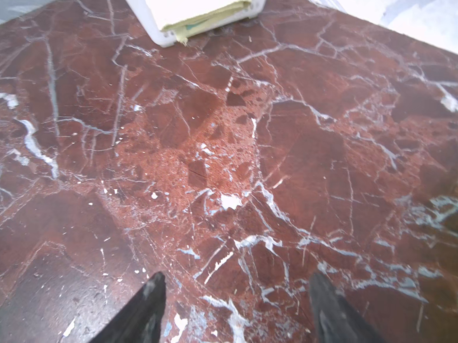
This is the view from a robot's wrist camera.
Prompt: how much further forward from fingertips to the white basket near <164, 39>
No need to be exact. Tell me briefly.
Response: Something like 12 inches.

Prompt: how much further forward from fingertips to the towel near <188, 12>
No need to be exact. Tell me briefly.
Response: Something like 11 inches.

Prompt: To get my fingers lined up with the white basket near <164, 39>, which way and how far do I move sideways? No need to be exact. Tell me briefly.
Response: About 4 inches to the left, I think.

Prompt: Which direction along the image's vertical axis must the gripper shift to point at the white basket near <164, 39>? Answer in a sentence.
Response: It has to go up to point at the white basket near <164, 39>.

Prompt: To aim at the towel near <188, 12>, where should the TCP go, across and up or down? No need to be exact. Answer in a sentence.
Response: Jog 2 inches to the left and 6 inches up.

